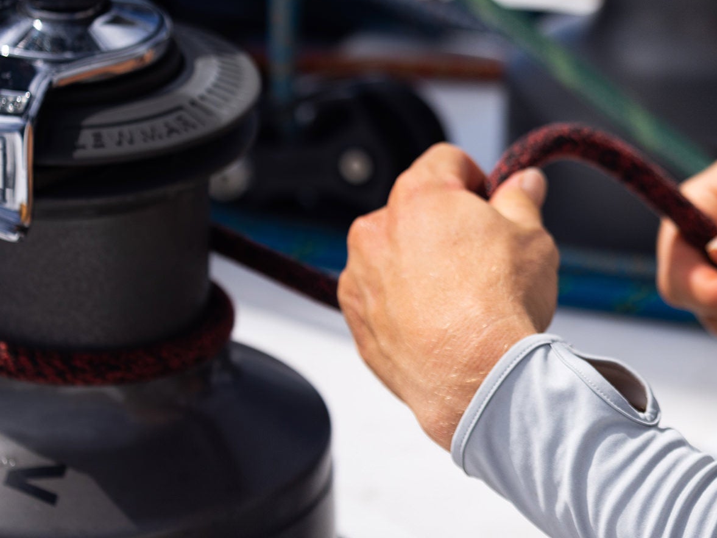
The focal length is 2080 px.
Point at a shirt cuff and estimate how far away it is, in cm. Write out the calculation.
Location: (552, 379)
Endpoints: (466, 409), (637, 375)
Size in pixels = sqrt((637 - 466)^2 + (409 - 375)^2) = 174 px
Physical size: about 7.7 cm
Depth = focal length * physical size / size in pixels = 2080 * 7.7 / 174 = 92.0 cm
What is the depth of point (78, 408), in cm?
98.0
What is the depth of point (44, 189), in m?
0.935
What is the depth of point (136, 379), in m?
0.985
